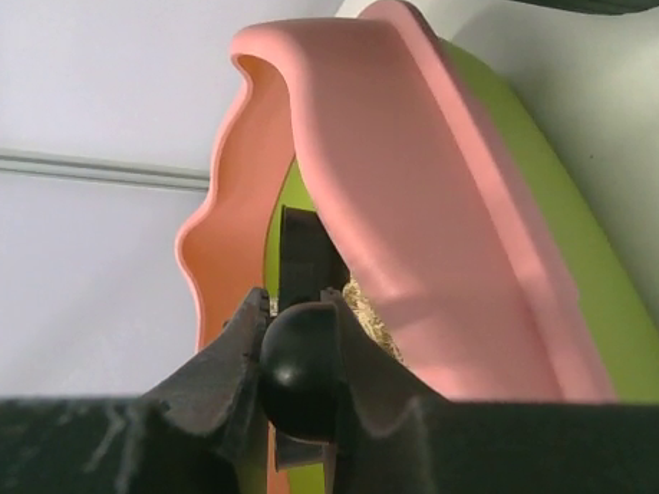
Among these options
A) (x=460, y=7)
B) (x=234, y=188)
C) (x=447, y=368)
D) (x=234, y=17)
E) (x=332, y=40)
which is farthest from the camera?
(x=234, y=17)

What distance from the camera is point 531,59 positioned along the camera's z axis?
1.026 ft

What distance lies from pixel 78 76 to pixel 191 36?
0.169m

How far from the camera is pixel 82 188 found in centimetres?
89.5

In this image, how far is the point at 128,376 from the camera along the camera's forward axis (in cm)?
83.8

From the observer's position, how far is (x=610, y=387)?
0.175 m

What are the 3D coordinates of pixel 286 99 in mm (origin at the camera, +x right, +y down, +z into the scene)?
(-28, -95, 359)

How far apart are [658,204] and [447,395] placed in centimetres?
13.4

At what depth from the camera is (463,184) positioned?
228 millimetres

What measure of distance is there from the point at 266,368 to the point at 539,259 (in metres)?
0.128

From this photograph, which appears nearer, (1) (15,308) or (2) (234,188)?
(2) (234,188)

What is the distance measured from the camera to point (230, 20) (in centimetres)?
61.3

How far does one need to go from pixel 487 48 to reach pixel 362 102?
137mm

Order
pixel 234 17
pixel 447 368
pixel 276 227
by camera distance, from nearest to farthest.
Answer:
1. pixel 447 368
2. pixel 276 227
3. pixel 234 17

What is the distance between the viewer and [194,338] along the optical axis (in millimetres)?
898

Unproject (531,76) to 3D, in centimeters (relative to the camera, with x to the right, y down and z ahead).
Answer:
(11.2, -9.4, 31.2)

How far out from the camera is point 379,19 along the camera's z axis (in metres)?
0.306

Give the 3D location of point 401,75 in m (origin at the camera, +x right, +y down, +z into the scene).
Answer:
(0.034, -0.083, 0.269)

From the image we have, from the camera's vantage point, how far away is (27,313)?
31.70 inches

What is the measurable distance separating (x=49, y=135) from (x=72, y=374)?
0.355 m

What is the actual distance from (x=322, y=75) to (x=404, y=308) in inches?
4.90

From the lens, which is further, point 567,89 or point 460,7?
point 460,7

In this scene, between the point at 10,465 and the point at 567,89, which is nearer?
the point at 10,465
